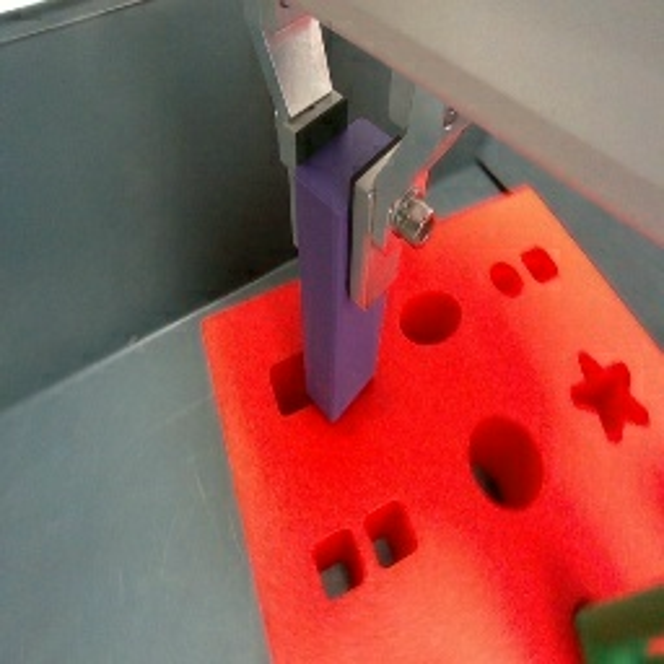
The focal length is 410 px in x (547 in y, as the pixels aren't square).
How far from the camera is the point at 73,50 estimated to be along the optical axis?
19.8 cm

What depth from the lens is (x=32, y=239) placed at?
0.734 feet

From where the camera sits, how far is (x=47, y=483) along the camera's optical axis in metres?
0.237

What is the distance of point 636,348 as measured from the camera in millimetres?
220

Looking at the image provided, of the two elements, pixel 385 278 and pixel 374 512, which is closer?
pixel 385 278

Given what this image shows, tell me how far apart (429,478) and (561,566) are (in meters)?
0.061

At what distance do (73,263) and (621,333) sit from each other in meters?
0.318

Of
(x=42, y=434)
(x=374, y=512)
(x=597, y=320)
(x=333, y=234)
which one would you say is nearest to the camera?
(x=333, y=234)

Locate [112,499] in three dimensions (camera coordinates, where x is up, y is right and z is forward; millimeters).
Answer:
(-73, -123, 233)

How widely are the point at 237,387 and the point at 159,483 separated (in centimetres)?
7.5

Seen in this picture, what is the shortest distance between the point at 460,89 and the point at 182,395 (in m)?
0.232

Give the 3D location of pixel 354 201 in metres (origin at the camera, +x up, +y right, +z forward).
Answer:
(0.031, 0.009, 0.128)

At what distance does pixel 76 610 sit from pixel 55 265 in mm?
144

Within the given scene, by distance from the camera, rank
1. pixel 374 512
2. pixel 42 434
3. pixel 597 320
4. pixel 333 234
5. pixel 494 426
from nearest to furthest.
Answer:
1. pixel 333 234
2. pixel 374 512
3. pixel 494 426
4. pixel 597 320
5. pixel 42 434

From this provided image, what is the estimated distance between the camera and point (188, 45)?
8.62 inches

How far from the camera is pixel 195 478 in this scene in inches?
9.41

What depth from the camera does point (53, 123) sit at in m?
0.206

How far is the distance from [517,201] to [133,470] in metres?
0.278

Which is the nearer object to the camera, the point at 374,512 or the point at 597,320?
the point at 374,512

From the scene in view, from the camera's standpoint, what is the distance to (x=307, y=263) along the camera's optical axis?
0.507 ft

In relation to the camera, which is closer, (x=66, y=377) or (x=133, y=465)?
(x=133, y=465)

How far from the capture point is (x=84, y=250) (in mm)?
239

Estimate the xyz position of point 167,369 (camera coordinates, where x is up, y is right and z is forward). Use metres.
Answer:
(-0.019, -0.105, 0.270)
